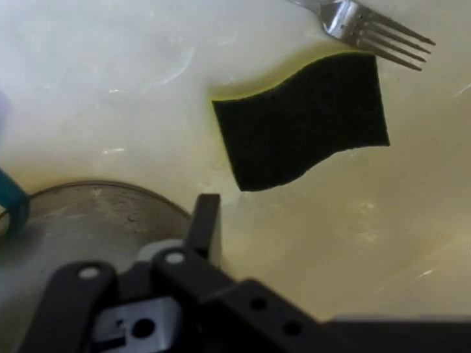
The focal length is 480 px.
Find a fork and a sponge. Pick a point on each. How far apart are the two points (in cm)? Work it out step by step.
Fork: pixel (356, 25), depth ≈ 32.9 cm
Sponge: pixel (313, 117), depth ≈ 34.6 cm
Offset across the image ≈ 6.8 cm
Depth offset = 34.6 - 32.9 = 1.7 cm
Straight-line distance = √(offset across the image² + depth offset²) = √(6.8² + 1.7²) = 7.0 cm
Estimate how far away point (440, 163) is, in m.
0.38
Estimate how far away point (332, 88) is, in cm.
34.1
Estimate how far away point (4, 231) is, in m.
0.31
